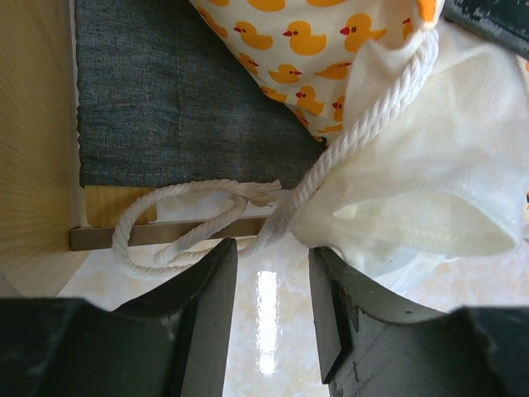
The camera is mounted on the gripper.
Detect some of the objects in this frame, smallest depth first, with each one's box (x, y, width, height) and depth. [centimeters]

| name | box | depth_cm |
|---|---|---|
| white cloth | [293, 22, 236, 266] | 9.8 |
| white rope | [112, 30, 327, 247] | 10.0 |
| duck print fabric | [192, 0, 251, 142] | 13.8 |
| wooden board | [69, 217, 198, 34] | 14.1 |
| wooden board | [85, 185, 72, 42] | 15.6 |
| dark denim fabric | [75, 0, 249, 189] | 17.4 |

